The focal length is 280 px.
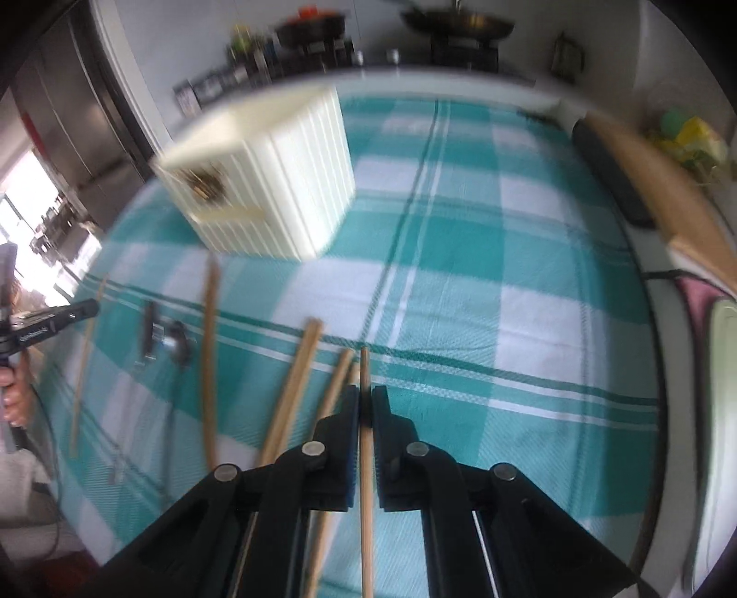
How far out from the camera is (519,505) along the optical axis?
0.152 ft

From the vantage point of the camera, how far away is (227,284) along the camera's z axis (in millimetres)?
255

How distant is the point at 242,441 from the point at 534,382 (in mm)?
215

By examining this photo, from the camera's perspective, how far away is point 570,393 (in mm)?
162

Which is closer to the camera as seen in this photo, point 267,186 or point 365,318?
point 267,186

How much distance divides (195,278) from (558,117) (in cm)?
67.4

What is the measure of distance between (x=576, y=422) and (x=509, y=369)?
7.0cm

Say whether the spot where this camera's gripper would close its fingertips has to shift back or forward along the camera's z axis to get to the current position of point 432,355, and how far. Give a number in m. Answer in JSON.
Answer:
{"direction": "forward", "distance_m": 0.066}

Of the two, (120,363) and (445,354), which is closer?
(445,354)

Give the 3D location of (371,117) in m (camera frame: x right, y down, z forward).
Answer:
(0.016, -0.351, 0.405)

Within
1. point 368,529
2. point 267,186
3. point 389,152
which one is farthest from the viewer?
point 389,152

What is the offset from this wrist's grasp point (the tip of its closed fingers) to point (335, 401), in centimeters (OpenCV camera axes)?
(-2.0, 2.1, 5.8)

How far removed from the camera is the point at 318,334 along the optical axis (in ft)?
0.70

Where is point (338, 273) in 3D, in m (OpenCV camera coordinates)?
(-0.021, -0.038, 0.242)

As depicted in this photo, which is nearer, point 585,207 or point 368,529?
point 368,529

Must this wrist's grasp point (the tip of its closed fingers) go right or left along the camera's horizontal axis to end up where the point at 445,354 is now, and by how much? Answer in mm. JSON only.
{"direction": "right", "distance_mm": 57}

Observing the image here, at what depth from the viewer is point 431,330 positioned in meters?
0.20

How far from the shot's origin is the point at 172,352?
0.21 metres

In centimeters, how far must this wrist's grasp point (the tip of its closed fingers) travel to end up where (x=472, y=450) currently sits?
9.0

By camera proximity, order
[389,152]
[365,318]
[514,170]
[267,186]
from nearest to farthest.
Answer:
[267,186] → [365,318] → [514,170] → [389,152]

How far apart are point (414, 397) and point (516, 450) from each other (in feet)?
0.27

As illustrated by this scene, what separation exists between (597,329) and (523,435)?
0.12 metres

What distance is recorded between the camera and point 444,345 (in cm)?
19.7

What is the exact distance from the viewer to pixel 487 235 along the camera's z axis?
0.24 meters

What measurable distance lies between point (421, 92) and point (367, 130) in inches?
7.83

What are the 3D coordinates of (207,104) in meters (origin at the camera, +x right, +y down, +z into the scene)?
(-0.472, -0.651, 0.578)

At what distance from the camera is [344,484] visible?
0.06 meters
